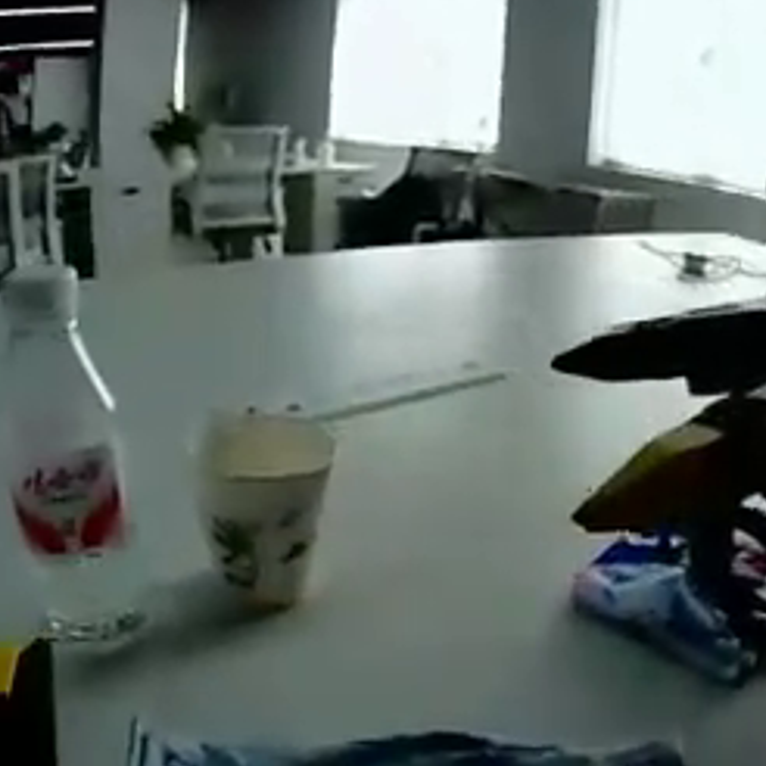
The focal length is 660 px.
From the image, the width of the cup @ (x=250, y=443) is estimated at 55 millimetres.
At full length, the cup @ (x=250, y=443) measures close to 91 millimetres.
